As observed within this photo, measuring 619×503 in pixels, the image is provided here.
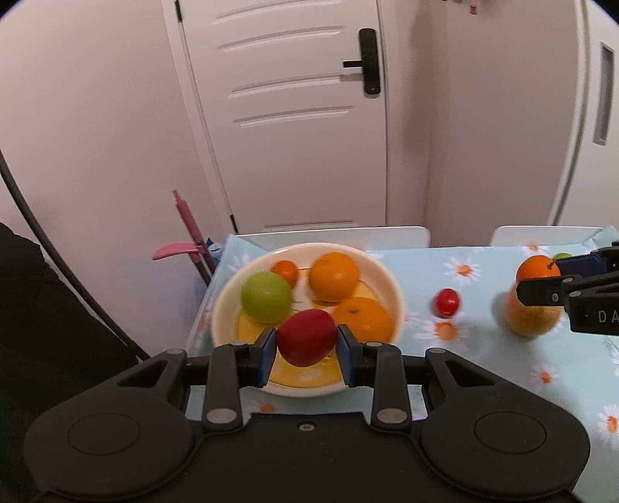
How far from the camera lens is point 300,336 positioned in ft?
0.472

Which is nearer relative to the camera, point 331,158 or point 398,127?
point 398,127

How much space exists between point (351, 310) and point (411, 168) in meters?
1.129

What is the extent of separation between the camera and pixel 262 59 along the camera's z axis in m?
0.910

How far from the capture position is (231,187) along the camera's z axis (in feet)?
4.317

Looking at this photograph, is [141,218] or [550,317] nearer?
[550,317]

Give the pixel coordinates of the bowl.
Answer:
(395, 286)

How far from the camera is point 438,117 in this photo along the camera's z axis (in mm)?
932

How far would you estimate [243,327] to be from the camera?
318 millimetres

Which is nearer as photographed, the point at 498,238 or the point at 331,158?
the point at 498,238

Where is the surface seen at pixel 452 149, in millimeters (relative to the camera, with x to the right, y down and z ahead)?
(514, -418, 865)

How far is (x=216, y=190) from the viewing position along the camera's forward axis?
52.00 inches

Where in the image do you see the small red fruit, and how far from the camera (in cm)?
[447,302], 29.0 cm

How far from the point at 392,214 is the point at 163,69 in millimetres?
1228

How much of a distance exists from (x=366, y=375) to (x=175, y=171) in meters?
1.140

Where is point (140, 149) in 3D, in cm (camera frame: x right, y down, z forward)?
(-55.2, -39.1, 78.5)

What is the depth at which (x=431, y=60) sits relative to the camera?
837 mm

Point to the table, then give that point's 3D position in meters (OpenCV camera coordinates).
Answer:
(500, 353), at (0.209, 0.093, 0.251)

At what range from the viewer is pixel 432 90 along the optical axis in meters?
0.918

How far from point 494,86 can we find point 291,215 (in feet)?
3.562
